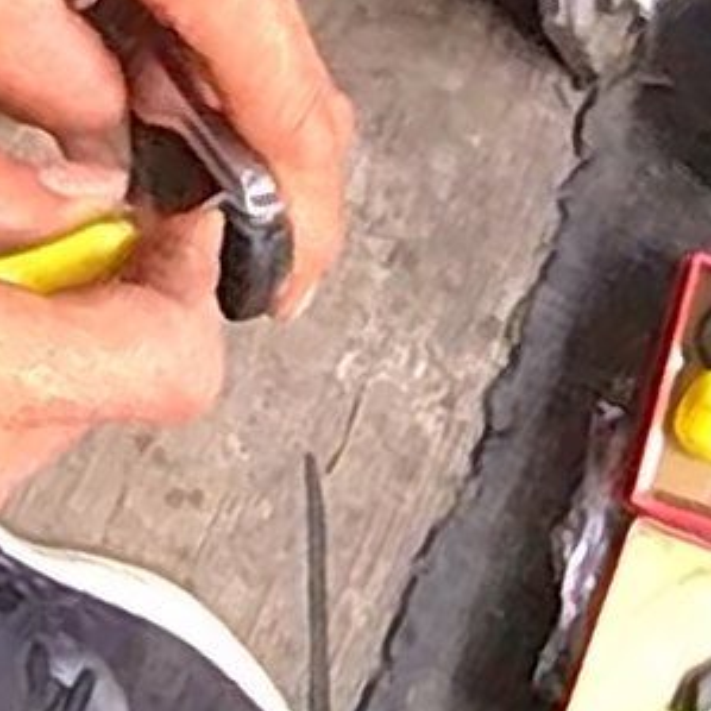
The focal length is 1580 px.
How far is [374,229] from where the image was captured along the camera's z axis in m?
0.62

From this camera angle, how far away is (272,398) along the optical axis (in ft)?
2.02

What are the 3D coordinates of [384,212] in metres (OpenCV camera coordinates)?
(0.011, -0.056, 0.617)

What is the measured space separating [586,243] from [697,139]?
5.9 cm

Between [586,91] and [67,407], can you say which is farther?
[586,91]

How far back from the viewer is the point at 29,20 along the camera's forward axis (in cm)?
30.0

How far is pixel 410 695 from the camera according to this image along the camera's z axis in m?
0.60

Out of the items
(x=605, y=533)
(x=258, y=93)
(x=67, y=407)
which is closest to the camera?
(x=67, y=407)

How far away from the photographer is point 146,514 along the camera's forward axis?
620 mm

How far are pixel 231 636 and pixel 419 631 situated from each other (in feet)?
0.22

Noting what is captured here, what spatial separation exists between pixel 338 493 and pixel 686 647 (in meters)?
0.14

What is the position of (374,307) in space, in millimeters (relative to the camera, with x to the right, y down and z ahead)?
(8, -19, 615)

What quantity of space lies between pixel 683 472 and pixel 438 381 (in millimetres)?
99

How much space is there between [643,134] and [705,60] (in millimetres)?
37

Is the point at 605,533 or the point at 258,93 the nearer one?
the point at 258,93

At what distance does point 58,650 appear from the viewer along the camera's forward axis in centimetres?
55.0

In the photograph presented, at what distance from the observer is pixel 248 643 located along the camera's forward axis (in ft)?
2.00

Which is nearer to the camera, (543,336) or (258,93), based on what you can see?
(258,93)

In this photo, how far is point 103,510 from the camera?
0.62 meters

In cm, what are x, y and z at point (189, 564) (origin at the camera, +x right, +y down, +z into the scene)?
(-6.1, 7.7, 61.7)

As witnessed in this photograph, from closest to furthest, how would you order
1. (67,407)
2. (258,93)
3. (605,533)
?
(67,407) → (258,93) → (605,533)

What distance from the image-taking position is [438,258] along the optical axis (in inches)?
24.12

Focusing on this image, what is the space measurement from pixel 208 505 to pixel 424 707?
0.11 metres
